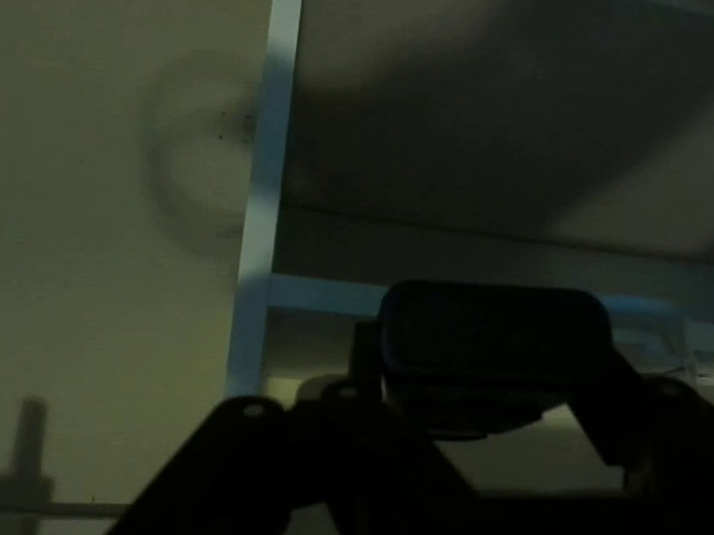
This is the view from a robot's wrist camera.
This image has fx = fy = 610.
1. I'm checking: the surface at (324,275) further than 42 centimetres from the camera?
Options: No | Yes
Yes
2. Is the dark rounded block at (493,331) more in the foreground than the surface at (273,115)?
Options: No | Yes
Yes
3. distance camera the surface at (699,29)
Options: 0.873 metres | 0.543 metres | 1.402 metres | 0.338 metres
0.338 metres
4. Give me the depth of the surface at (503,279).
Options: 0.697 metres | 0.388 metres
0.697 metres
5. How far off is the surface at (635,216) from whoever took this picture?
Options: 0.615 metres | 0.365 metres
0.615 metres
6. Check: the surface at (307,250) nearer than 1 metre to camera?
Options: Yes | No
Yes
